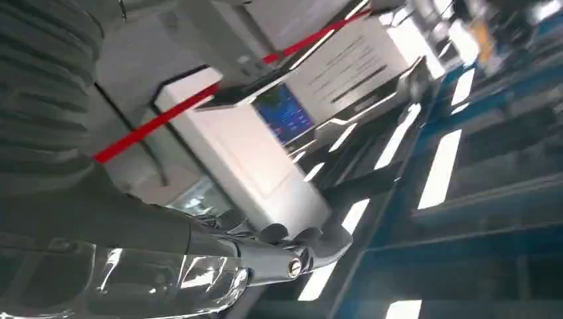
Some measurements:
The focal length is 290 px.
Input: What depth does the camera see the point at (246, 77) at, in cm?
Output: 140.3cm.
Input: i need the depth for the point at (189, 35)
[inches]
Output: 55.5in.
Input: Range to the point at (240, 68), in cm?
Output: 139.7cm.
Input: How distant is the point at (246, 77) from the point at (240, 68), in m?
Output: 0.050m.
